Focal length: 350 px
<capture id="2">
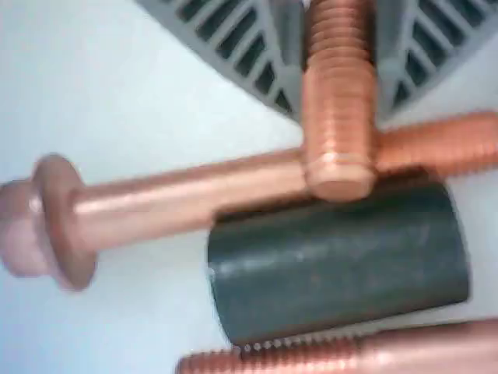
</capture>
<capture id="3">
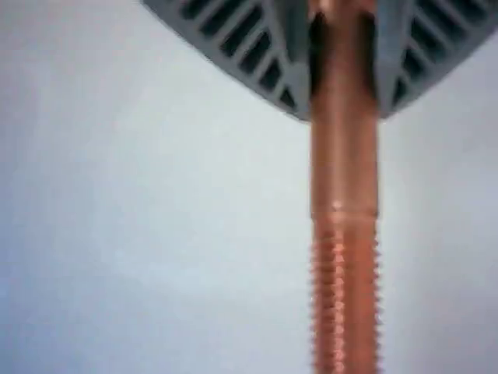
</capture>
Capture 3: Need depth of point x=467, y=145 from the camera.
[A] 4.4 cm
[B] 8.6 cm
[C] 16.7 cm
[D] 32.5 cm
C
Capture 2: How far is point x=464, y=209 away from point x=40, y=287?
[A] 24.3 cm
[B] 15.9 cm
B
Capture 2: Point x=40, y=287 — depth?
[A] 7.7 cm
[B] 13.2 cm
B
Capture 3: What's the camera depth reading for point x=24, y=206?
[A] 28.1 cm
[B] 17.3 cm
B
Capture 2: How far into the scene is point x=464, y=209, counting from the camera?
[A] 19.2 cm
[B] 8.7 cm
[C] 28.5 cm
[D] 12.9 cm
D
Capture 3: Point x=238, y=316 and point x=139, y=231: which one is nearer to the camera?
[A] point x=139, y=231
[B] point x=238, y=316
A
